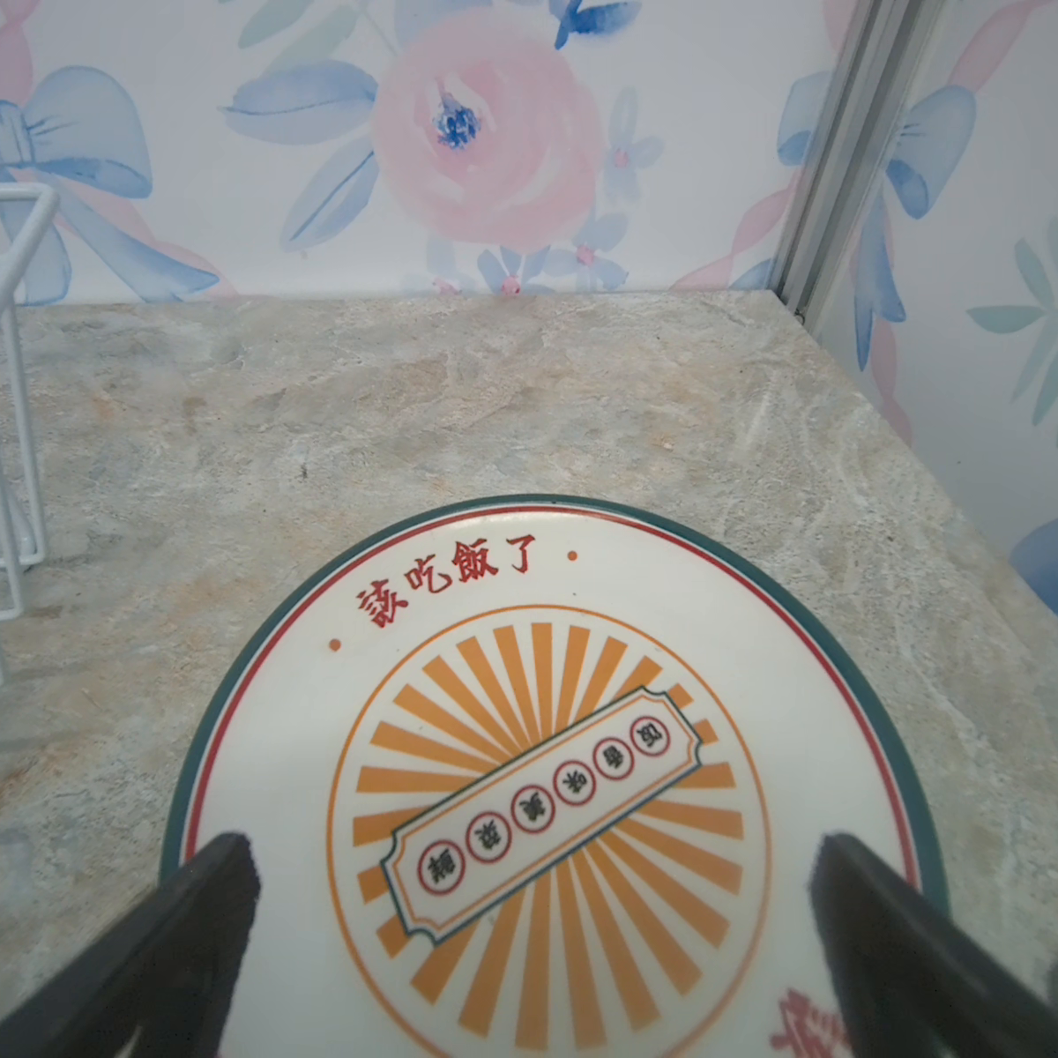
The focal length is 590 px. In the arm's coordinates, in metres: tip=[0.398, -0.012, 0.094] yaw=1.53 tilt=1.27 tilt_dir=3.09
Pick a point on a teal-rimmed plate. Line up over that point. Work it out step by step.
Teal-rimmed plate: pixel (538, 697)
Where the gripper would land: (515, 955)
Offset right in the picture: about 0.006 m
Offset up in the picture: about 0.059 m
Picture right, in the arm's axes = (cos(yaw), sin(yaw)) = (cos(1.53), sin(1.53)) = (0.041, 0.999)
Picture up, in the arm's axes = (-sin(yaw), cos(yaw)) = (-0.999, 0.041)
Move = offset right * picture right + offset up * picture up = 0.006 * (0.041, 0.999) + 0.059 * (-0.999, 0.041) = (-0.059, 0.008) m
Goal = tip + move = (0.398, -0.012) + (-0.059, 0.008) = (0.339, -0.004) m
Distance to move = sqrt((-0.059)^2 + 0.008^2) = 0.060 m
Already lined up (within 0.02 m)? 0.060 >= 0.02, so no
